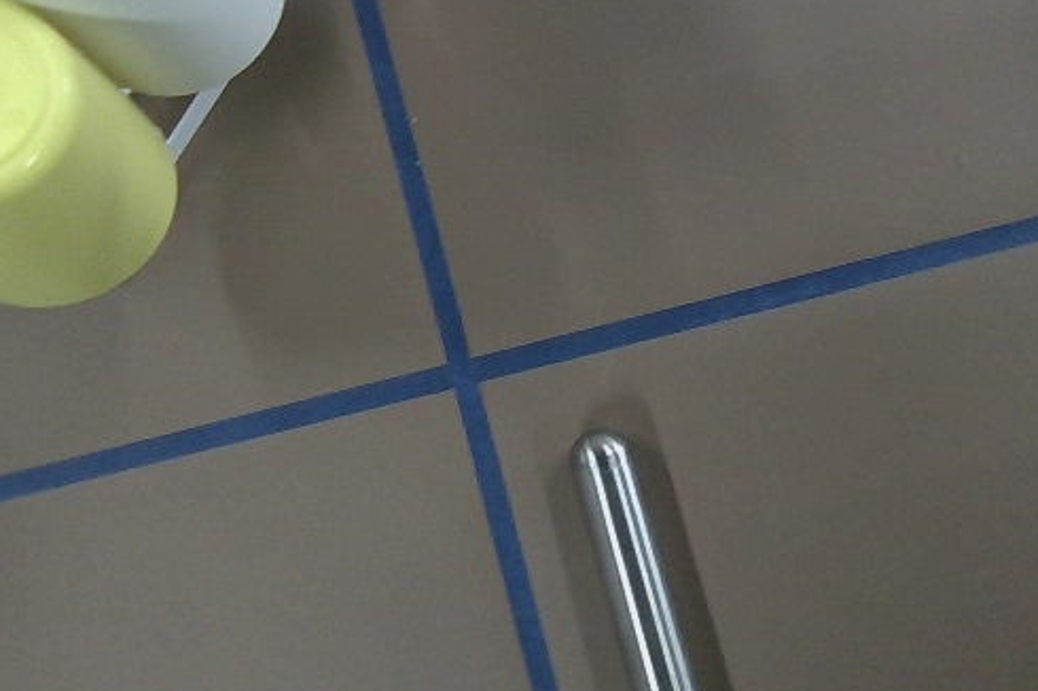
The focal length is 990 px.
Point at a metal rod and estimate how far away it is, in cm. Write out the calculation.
Position in the image: (602, 458)
Endpoints: (610, 596), (663, 582)
Span in pixels = √((663 - 610)² + (596 - 582)²) = 55 px
True span ≈ 2.0 cm
Depth = focal length · true span / span in pixels = 990 · 2.0 / 55 = 36.0 cm
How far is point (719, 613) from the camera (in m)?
0.370
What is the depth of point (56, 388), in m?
0.382
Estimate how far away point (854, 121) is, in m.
0.381
